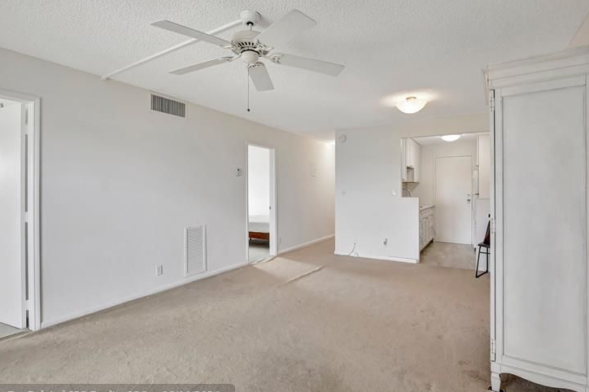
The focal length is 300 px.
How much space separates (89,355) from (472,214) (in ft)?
23.2

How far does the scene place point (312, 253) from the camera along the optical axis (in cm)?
590

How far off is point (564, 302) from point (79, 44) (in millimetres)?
3820

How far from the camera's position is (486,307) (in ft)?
10.5

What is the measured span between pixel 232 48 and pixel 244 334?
2.27 metres

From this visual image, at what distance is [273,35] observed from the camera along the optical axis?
5.54ft

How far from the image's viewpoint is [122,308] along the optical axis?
311 centimetres

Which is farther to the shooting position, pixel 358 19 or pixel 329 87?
pixel 329 87

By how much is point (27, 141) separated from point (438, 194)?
24.3 ft

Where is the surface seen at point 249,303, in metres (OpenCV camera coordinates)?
(-0.51, 1.21, 3.29)

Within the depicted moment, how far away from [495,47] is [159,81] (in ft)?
10.6

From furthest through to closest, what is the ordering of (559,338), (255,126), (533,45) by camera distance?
(255,126)
(533,45)
(559,338)

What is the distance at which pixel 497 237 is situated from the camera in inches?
73.4

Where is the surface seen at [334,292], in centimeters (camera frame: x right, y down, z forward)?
(50, 120, 368)

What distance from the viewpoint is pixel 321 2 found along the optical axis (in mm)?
1915

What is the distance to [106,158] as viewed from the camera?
312 centimetres

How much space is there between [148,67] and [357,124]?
3637 millimetres

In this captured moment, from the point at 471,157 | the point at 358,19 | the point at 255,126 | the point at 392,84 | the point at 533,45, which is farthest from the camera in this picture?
the point at 471,157

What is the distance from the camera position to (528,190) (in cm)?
179

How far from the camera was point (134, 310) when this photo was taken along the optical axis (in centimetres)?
308

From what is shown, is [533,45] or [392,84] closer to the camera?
[533,45]

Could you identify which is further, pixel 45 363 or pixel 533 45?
pixel 533 45

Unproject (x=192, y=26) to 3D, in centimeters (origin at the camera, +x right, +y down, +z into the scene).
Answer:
(-75, -124, 217)
